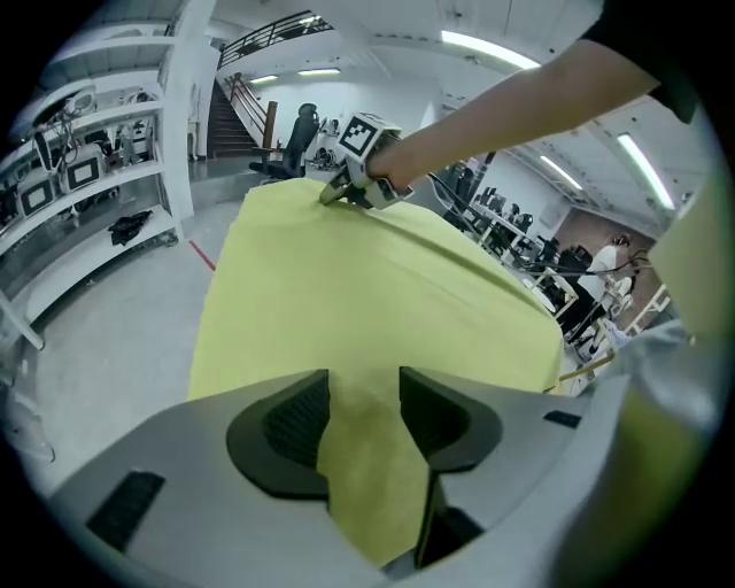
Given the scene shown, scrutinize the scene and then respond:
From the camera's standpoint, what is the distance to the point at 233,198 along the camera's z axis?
5.494ft

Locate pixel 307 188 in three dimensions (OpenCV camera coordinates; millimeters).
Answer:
(-148, -262, 408)

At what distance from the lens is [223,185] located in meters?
1.474

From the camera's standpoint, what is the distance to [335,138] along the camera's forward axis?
3256 millimetres

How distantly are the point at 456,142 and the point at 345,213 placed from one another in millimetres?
241

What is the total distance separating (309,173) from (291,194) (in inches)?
113.34

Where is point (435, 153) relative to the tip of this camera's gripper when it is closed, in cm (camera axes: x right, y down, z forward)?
(9.2, -24.1, 8.4)

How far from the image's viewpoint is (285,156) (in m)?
1.446

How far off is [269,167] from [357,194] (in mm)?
1891

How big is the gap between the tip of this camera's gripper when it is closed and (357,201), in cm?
32.4

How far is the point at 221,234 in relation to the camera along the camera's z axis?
1.167 m

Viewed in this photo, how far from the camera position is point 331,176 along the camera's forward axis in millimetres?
3014

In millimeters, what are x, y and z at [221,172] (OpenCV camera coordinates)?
(-1784, -1450, 1551)

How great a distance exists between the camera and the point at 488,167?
4.126 meters

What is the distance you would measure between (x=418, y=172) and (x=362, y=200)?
12.8 centimetres

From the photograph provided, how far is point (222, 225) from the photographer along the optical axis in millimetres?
1262

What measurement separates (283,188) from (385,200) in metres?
0.268

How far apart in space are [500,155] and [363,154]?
677.5 centimetres

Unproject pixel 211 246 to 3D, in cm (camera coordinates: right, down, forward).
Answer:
(-114.8, -31.9, 104.4)

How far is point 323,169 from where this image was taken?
292.0 centimetres

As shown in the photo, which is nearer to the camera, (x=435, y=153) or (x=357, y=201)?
(x=435, y=153)
